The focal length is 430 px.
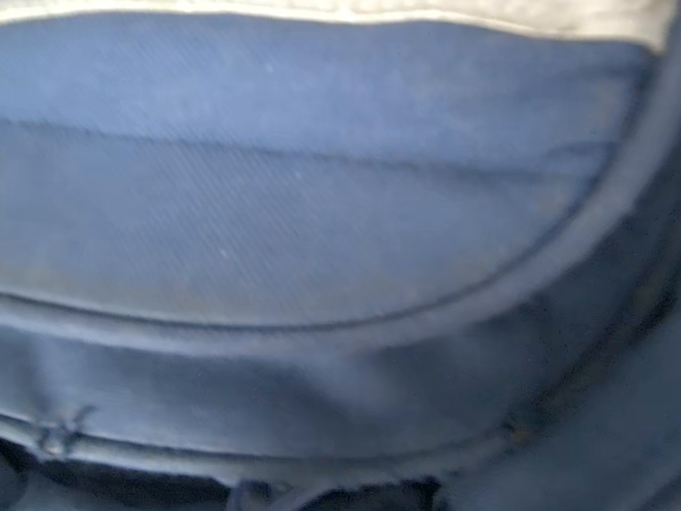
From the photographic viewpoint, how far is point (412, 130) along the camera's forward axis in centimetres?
6.4

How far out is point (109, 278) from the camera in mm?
74

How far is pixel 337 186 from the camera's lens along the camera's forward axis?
6.9 centimetres

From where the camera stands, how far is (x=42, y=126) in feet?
0.27

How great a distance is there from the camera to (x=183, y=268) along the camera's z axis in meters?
0.07

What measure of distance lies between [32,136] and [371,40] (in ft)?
0.22

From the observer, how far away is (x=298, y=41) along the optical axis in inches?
2.52

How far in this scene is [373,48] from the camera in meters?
0.06

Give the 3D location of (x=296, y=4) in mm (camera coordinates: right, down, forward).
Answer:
(-6, -33, 64)

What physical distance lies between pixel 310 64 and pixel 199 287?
37mm

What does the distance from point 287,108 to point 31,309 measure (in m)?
0.06

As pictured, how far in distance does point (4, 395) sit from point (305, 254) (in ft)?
0.25

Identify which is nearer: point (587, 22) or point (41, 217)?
point (587, 22)

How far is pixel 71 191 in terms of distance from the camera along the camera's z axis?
7.8 cm

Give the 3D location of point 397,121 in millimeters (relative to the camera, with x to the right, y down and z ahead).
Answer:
(8, -17, 64)

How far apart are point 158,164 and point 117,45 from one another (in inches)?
0.70

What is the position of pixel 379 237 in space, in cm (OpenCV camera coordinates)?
(0.6, -0.2, 6.8)

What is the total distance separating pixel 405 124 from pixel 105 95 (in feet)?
0.17

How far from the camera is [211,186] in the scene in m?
0.07
